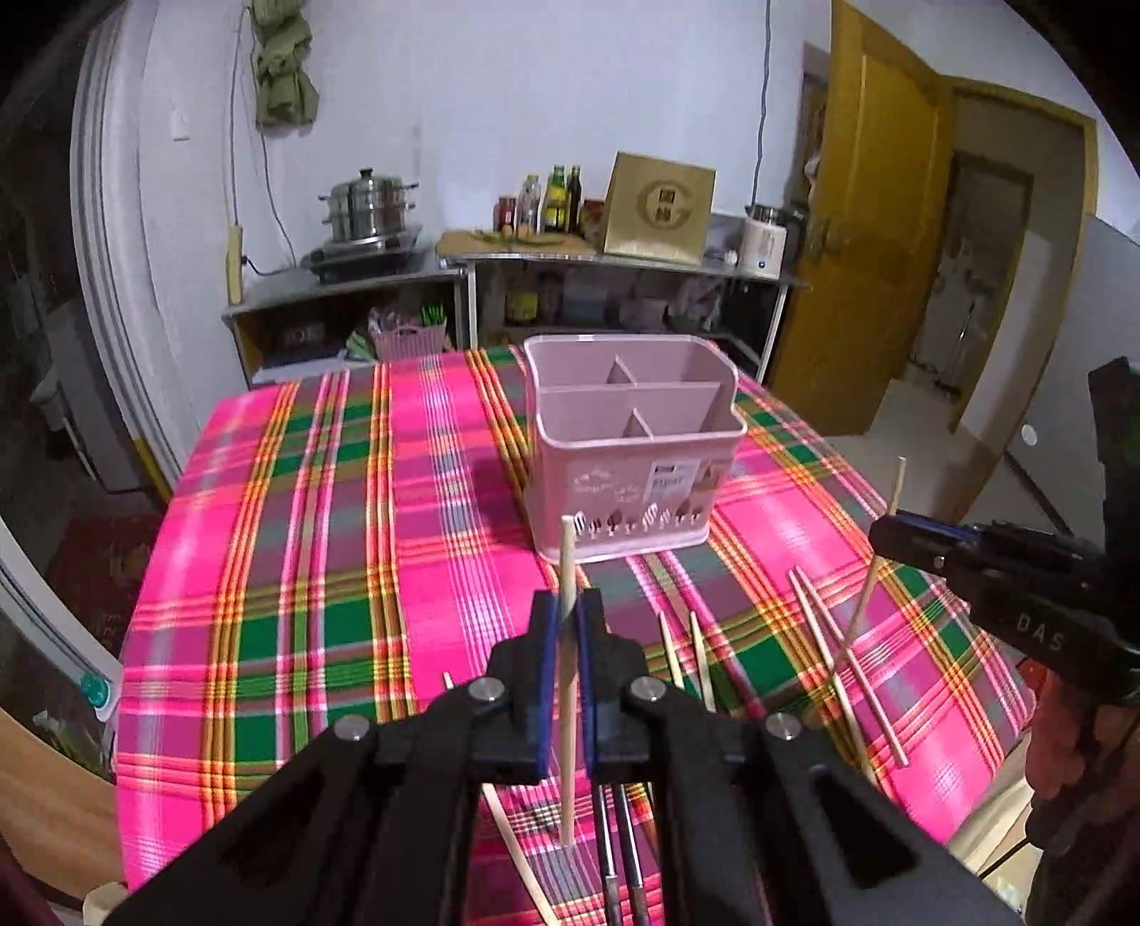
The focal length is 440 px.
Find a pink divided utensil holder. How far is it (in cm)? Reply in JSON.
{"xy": [635, 426], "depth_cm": 30.3}
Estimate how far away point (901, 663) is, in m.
0.259
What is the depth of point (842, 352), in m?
1.507
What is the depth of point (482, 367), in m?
0.560
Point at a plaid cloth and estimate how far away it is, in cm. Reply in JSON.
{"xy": [342, 551], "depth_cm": 31.8}
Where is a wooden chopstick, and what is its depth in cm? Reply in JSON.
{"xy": [512, 843], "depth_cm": 17.7}
